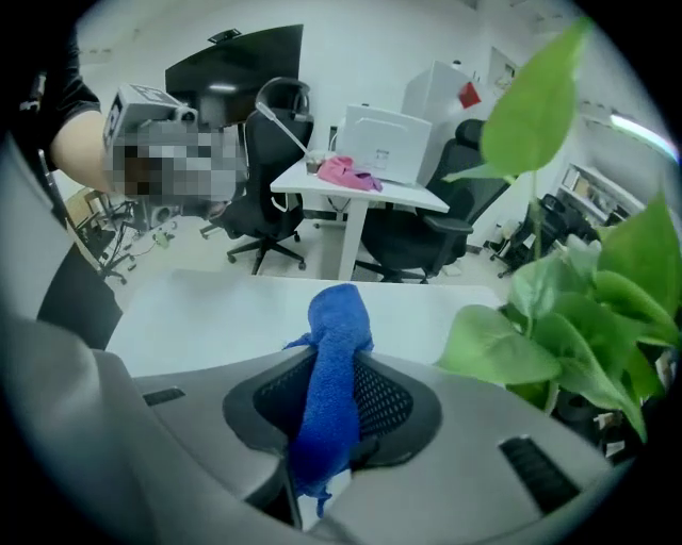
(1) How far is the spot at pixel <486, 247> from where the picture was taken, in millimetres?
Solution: About 1710 millimetres.
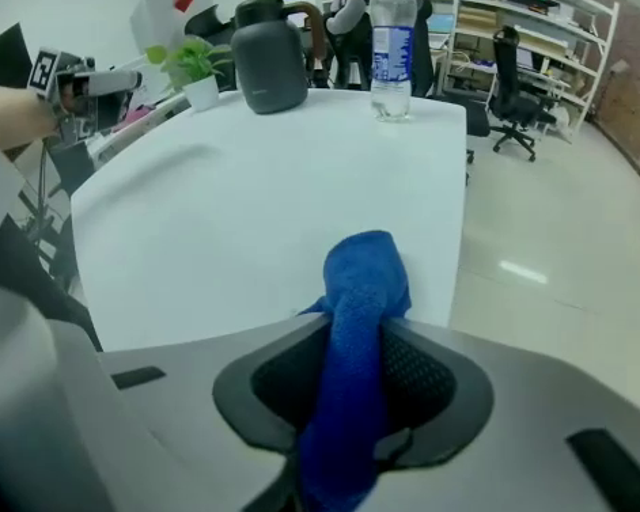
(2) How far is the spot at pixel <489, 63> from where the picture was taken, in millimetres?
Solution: About 1231 millimetres.
